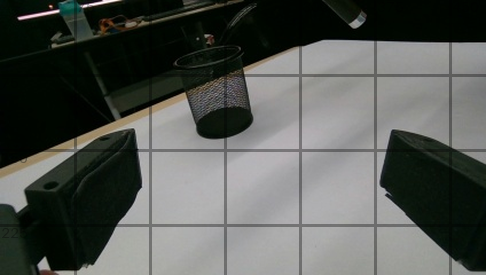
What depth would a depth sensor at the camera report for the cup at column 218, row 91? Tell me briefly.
The distance from the camera to the cup at column 218, row 91 is 11.9 in.

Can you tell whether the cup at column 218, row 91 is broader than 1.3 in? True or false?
True

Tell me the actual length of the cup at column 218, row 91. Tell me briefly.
The physical length of the cup at column 218, row 91 comes to roughly 4.7 in.

